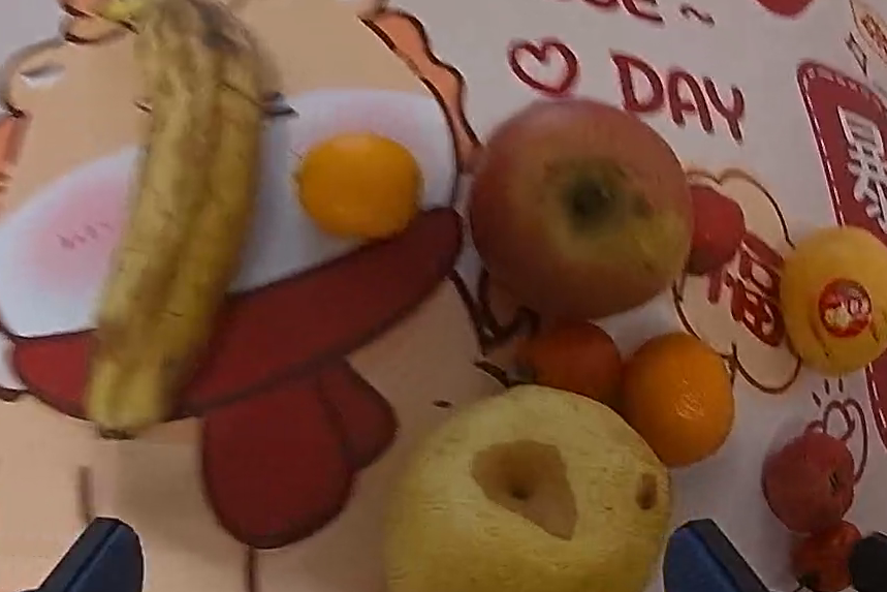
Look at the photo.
(1) Which side edge of the frame is the red apple at x=580, y=205 farthest from: right or left?
Solution: Left.
(2) Which is horizontally closer to the image's left edge, the sticker at x=841, y=297 or the red apple at x=580, y=205?
Solution: The red apple.
(3) If the image is split into two equal columns numbered 0 and 1 from the right, which holds the spotted banana at x=184, y=205, column 1 or column 0?
Solution: Column 1.
(4) To list the yellow pear at x=525, y=526 ahead of the small orange fruit at x=357, y=185 when naming things across the image from one edge to the other, which edge, right or left, do you begin at?
Solution: Right.
(5) Turning the image 90 degrees counterclockwise, in which half would the sticker at x=841, y=297 land, top or bottom?
Solution: Top.
